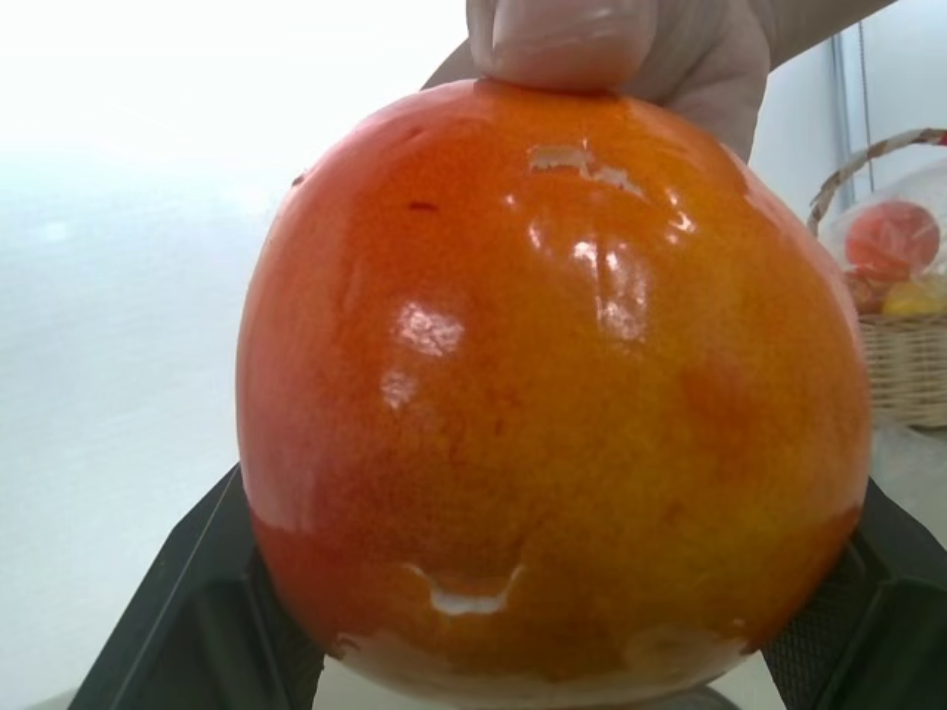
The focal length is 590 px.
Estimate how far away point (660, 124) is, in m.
0.06
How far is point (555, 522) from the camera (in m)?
0.05
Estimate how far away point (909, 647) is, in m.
0.06
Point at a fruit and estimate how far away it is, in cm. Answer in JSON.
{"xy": [548, 401], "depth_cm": 5.2}
